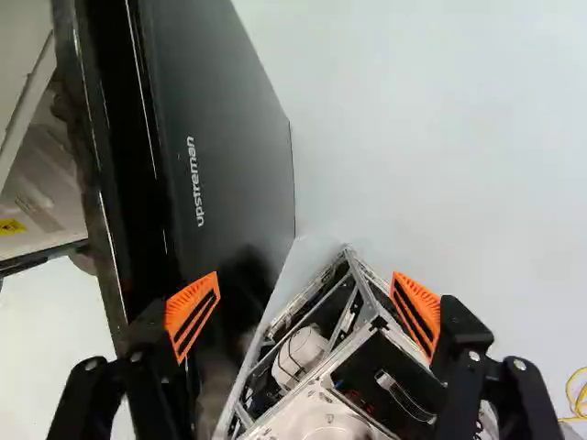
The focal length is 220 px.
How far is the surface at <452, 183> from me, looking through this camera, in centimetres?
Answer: 87.0 centimetres
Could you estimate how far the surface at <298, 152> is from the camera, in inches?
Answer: 34.2 inches
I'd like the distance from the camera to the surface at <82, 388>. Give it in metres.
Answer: 0.090 metres
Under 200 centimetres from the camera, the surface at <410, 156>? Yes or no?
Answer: yes
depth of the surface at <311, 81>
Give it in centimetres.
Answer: 83.9 centimetres
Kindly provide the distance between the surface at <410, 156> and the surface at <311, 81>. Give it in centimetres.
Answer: 48.2 centimetres
